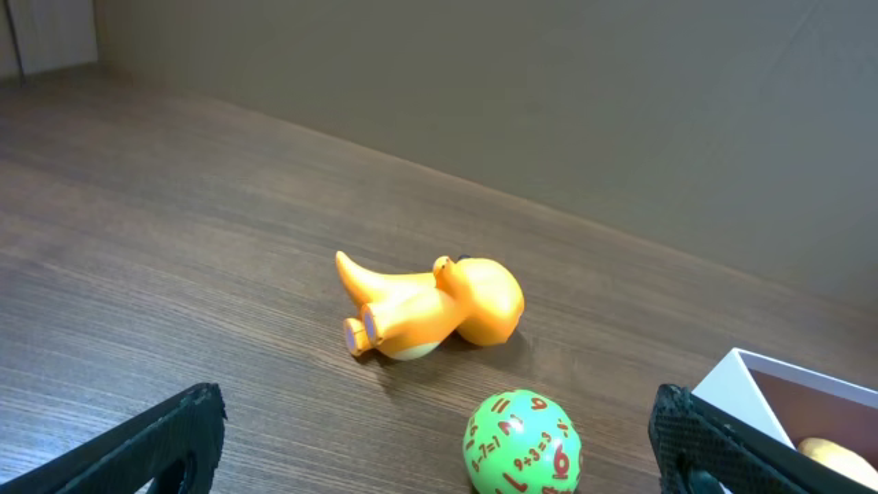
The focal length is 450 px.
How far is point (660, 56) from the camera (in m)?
0.52
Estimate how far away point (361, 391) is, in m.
0.29
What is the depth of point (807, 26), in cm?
47.7
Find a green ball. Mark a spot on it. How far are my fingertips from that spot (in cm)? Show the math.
Where the fingertips would meet: pixel (436, 405), depth ≈ 9.5 cm
Green ball: pixel (523, 446), depth ≈ 22.5 cm
Ahead = object depth - fingertip depth = 22.5 - 9.5 = 13.0 cm
Right of the fingertips ≈ 4.3 cm
Down from the fingertips ≈ 6.7 cm
Distance = sqrt(ahead^2 + right^2 + down^2) = sqrt(13.0^2 + 4.3^2 + 6.7^2) = 15.2 cm
